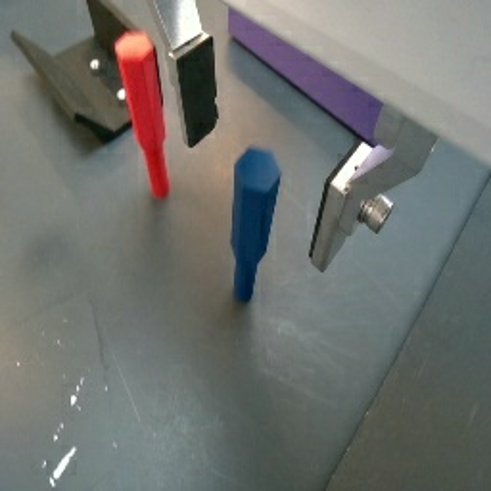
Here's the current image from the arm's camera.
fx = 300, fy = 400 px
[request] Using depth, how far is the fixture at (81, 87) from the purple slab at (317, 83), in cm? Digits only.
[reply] 24.4
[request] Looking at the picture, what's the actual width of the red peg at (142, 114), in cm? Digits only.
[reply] 2.2
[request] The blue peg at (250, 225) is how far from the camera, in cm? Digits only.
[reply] 15.8
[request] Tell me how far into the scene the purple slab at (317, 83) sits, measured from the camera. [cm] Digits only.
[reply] 30.9
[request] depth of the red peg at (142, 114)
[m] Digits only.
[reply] 0.198
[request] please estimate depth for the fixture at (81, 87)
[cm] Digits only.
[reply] 30.6
